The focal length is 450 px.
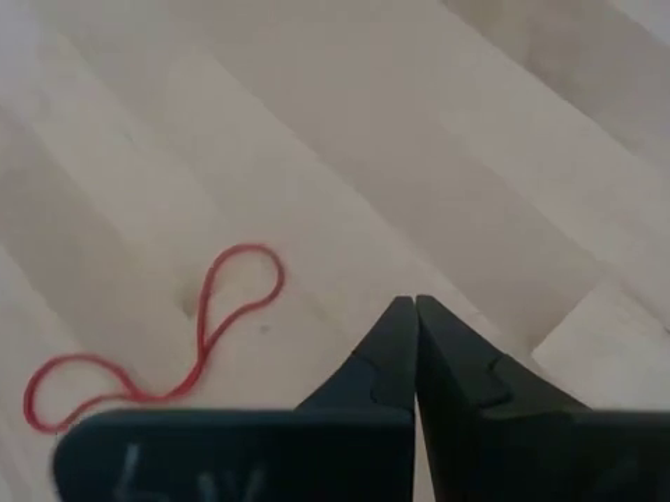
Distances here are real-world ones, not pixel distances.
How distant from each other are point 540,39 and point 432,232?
103mm

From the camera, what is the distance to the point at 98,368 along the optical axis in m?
0.216

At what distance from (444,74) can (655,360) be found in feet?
0.492

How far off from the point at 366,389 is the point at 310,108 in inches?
7.02

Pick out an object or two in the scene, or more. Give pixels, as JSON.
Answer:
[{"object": "red rubber band", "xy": [184, 386]}]

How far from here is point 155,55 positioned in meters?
0.242

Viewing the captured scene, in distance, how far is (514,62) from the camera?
0.200m

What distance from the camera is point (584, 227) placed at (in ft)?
0.594

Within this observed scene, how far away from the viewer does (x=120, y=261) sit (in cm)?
22.4

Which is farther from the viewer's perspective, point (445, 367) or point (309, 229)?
point (309, 229)

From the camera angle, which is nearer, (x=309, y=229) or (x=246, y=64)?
(x=309, y=229)

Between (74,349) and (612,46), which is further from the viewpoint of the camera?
(74,349)

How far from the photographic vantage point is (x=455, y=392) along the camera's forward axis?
0.225ft

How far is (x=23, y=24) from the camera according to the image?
0.264m

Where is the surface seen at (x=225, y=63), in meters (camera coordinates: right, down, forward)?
(-0.055, -0.095, 0.232)

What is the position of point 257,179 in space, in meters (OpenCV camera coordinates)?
(-0.036, -0.034, 0.217)

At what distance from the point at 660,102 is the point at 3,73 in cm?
33.2

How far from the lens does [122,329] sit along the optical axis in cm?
21.7
